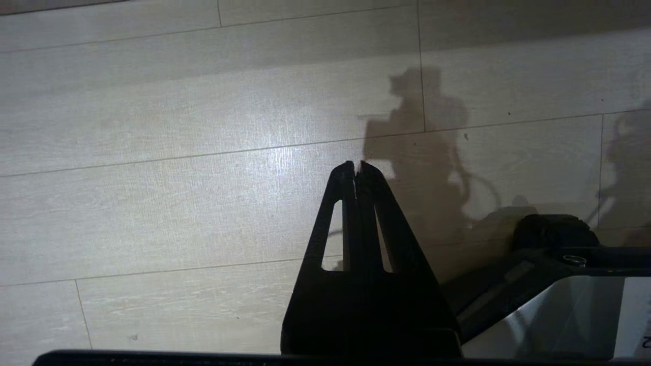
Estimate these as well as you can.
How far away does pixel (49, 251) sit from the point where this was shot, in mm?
575

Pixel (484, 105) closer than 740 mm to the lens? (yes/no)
yes

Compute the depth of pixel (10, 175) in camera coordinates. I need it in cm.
55.3

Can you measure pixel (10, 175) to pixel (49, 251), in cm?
14.3

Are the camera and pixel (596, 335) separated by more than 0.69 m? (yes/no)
no

